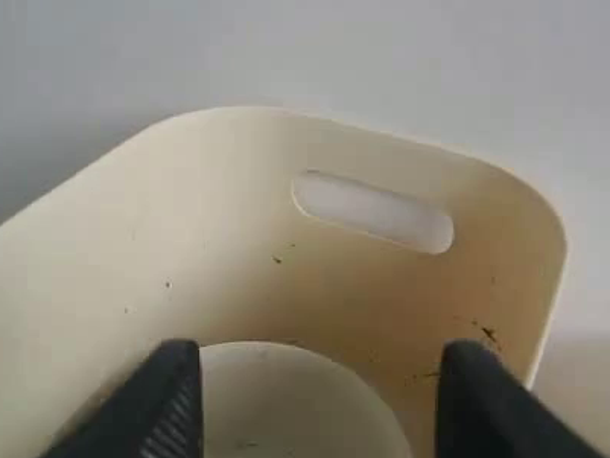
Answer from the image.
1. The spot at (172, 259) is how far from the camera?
~33.5 centimetres
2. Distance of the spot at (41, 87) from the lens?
~37.7 centimetres
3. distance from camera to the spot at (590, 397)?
~33.4 centimetres
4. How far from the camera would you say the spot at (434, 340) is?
~33.8 centimetres
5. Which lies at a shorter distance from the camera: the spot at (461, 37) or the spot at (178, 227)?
the spot at (461, 37)
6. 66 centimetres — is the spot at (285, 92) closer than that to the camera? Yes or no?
yes
